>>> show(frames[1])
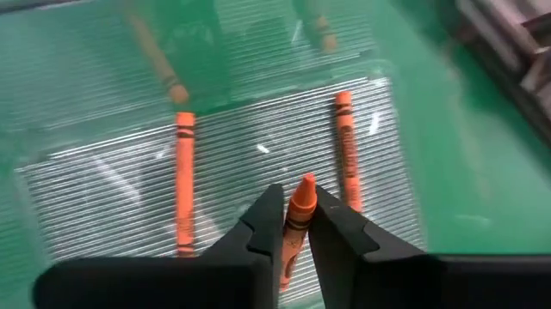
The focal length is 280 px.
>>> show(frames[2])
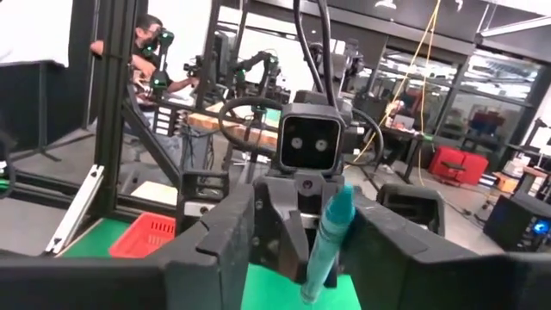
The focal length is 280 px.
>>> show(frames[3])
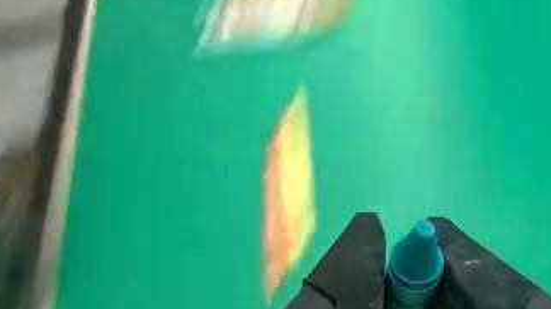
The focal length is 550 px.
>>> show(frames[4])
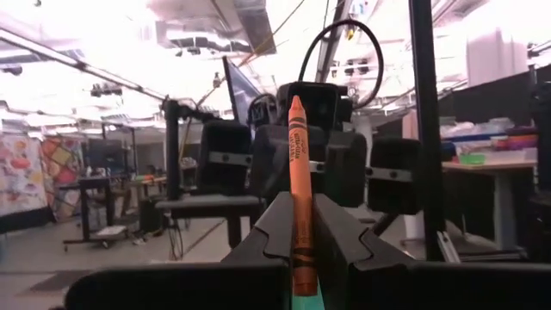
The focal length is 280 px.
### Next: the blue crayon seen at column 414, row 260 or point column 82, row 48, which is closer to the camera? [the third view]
The blue crayon seen at column 414, row 260.

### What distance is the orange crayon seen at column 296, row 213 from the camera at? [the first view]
The depth is 8.8 cm.

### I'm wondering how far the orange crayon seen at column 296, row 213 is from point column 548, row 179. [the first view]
My estimate is 20.4 cm.

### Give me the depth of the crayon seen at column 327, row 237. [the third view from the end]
The crayon seen at column 327, row 237 sits about 9.6 cm away.

